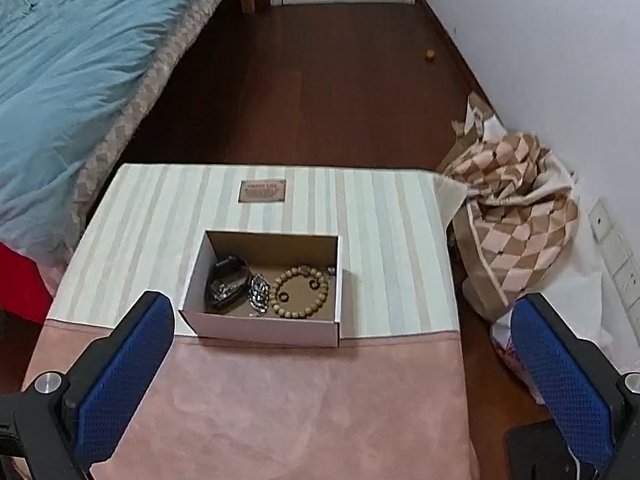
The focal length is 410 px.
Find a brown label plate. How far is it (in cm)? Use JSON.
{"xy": [254, 190], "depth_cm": 64.9}
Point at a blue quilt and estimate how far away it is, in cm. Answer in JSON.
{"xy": [49, 45], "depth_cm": 82.3}
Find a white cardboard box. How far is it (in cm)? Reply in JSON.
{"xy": [269, 256], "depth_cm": 52.9}
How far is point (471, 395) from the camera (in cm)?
79.7
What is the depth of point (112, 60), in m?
0.786
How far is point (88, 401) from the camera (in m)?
0.061
